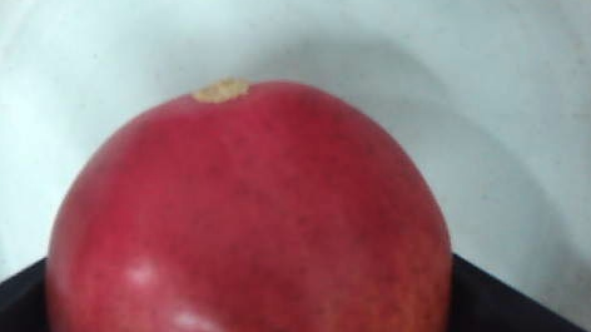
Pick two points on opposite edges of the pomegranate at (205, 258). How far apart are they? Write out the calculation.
True size: about 7.0 cm
Endpoints: (49, 258), (450, 258)
Size in pixels = 450 - 49 = 401 px
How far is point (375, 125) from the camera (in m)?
0.106
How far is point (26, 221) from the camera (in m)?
0.166
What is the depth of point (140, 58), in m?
0.158
